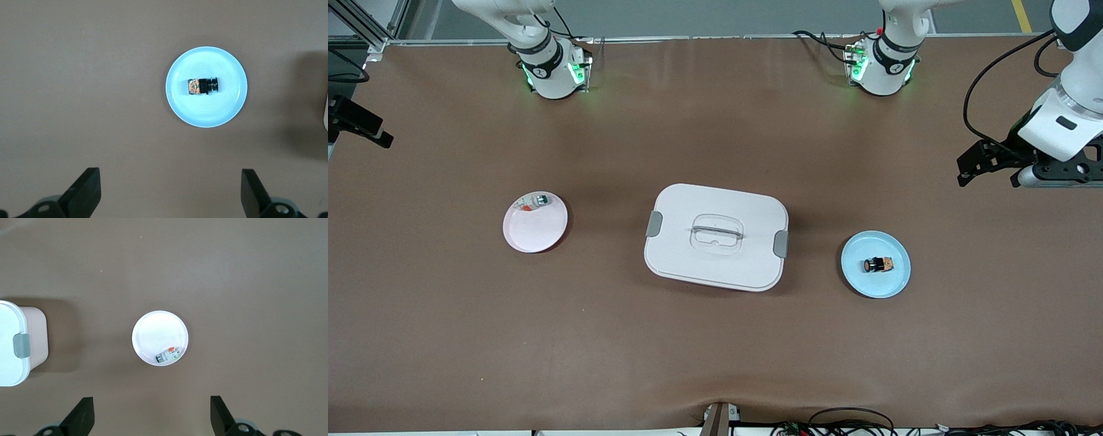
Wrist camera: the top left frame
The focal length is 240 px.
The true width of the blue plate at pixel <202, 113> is 186 mm.
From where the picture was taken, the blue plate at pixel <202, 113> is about 567 mm away.
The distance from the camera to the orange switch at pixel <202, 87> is 533 mm.
